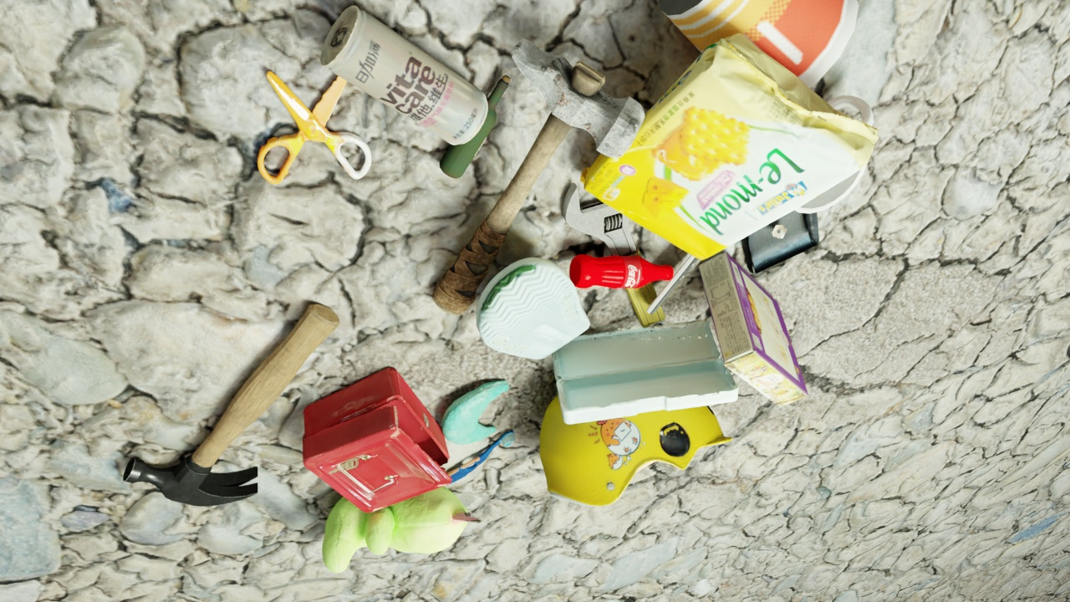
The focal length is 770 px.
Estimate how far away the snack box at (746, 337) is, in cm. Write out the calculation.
Edges: (724, 251), (775, 404)
Physical size ≈ 19.3 cm
Apparent size = √((775 - 724)² + (404 - 251)²) = 161 px
Depth = focal length · physical size / apparent size = 770 · 19.3 / 161 = 92.3 cm
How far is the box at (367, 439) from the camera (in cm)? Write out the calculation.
Edges: (309, 470), (429, 412)
Physical size ≈ 15.8 cm
Apparent size = √((429 - 309)² + (470 - 412)²) = 133 px
Depth = focal length · physical size / apparent size = 770 · 15.8 / 133 = 91.5 cm
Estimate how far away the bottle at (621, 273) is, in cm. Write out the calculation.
Edges: (568, 271), (673, 271)
Physical size ≈ 11.4 cm
Apparent size = 673 - 568 = 105 px
Depth = focal length · physical size / apparent size = 770 · 11.4 / 105 = 83.6 cm
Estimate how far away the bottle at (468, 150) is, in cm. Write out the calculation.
Edges: (510, 78), (445, 173)
Physical size ≈ 10.4 cm
Apparent size = √((510 - 445)² + (173 - 78)²) = 115 px
Depth = focal length · physical size / apparent size = 770 · 10.4 / 115 = 69.6 cm
